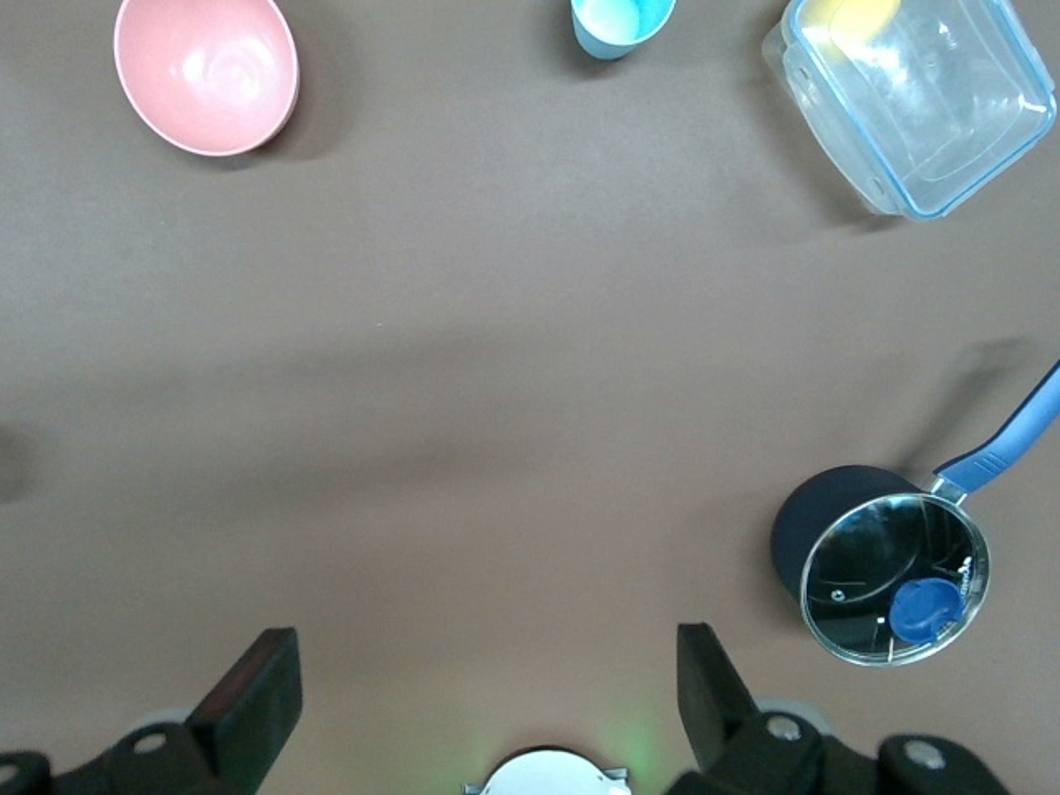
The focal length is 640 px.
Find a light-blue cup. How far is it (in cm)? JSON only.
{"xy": [608, 25], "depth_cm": 52.1}
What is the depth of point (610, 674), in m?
0.686
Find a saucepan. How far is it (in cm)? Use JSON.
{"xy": [881, 558], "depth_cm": 61.0}
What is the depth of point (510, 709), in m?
0.695
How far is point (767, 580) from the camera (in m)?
0.661
